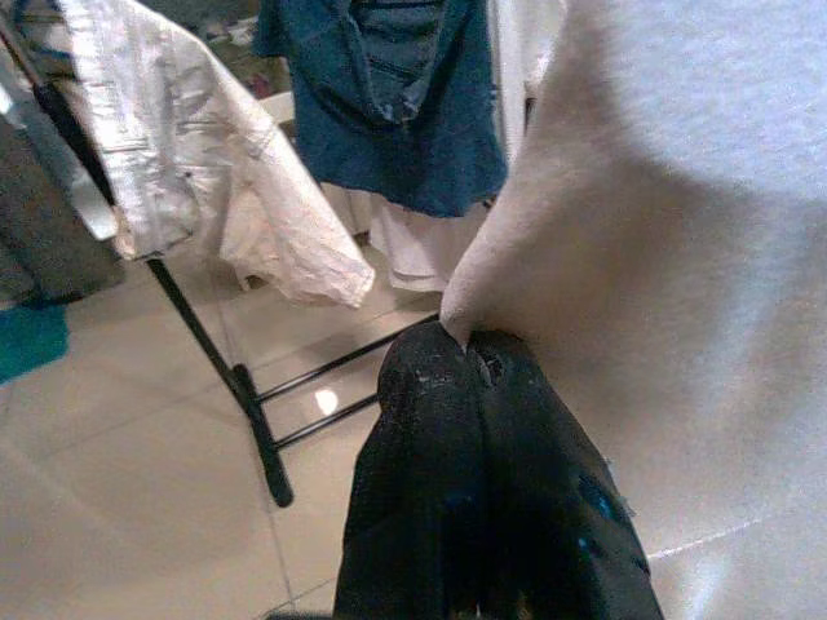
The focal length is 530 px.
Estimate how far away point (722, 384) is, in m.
0.090
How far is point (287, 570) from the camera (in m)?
0.870
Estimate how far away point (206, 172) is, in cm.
69.1
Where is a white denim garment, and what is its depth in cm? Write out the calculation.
Location: (204, 173)
Edge pixels: (118, 211), (267, 114)
Size in the image = sqrt((267 - 118)**2 + (211 - 114)**2) = 178 px
True size ~ 21.5 cm
Distance = focal length * true size / size in the image = 530 * 21.5 / 178 = 64.0 cm
